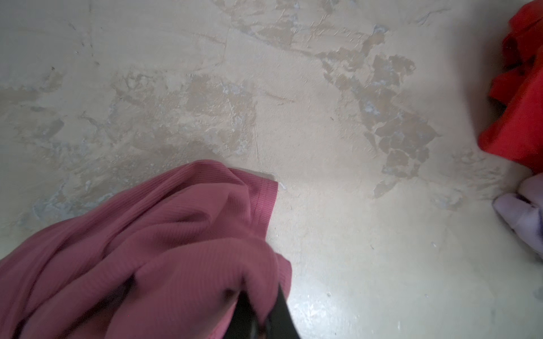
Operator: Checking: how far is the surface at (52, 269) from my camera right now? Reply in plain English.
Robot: From the lens, the surface at (52, 269) is about 11.1 centimetres away.
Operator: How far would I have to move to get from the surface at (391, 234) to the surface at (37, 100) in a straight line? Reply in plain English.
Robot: Straight-line distance, the surface at (391, 234) to the surface at (37, 100): 38.3 centimetres.
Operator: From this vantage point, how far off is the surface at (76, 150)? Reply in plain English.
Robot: The distance from the camera to the surface at (76, 150) comes out to 17.9 centimetres.
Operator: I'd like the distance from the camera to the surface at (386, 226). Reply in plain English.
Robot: Seen from the camera, the surface at (386, 226) lies at a depth of 21.4 centimetres.
